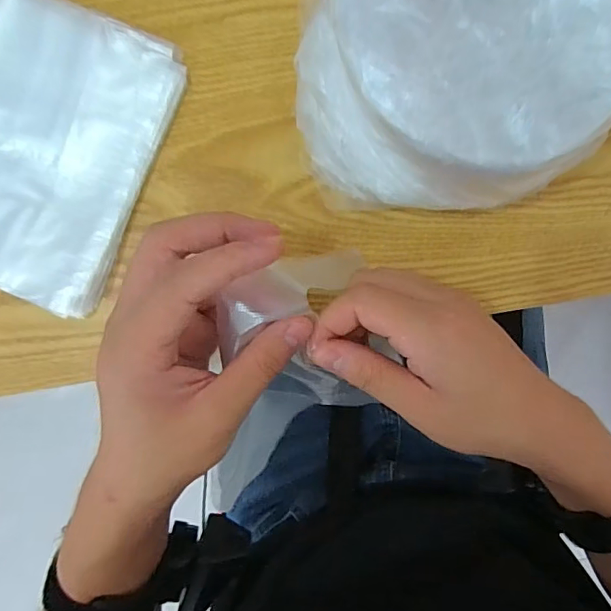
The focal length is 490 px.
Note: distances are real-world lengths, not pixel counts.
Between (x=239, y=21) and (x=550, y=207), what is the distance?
220 mm

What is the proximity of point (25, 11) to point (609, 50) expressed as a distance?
31.0cm

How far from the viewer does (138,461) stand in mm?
234

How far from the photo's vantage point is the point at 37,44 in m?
0.317

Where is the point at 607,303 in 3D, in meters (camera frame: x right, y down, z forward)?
(0.734, -0.003, 1.070)

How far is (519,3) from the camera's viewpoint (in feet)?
0.735

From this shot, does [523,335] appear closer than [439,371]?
No

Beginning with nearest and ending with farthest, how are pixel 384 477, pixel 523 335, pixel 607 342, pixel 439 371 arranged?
1. pixel 439 371
2. pixel 384 477
3. pixel 523 335
4. pixel 607 342

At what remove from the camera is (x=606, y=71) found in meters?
0.210

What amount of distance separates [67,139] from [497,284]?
0.874 ft

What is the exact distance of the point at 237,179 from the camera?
31.2cm

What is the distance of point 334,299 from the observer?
23.9 cm

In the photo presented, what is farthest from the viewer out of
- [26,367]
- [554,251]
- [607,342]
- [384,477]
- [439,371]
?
[607,342]

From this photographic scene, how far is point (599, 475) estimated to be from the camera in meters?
0.220

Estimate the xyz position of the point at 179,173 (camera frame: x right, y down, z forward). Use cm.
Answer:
(-7.0, -7.7, 31.7)

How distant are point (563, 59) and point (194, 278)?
0.191 metres

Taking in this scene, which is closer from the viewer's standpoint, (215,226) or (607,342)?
(215,226)

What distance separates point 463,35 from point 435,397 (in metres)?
0.161

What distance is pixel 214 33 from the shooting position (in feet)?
1.039

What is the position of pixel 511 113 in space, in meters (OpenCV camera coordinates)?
(0.094, -0.086, 0.213)

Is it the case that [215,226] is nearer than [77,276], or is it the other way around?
[215,226]

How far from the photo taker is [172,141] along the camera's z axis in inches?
12.42

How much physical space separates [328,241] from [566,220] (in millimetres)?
152
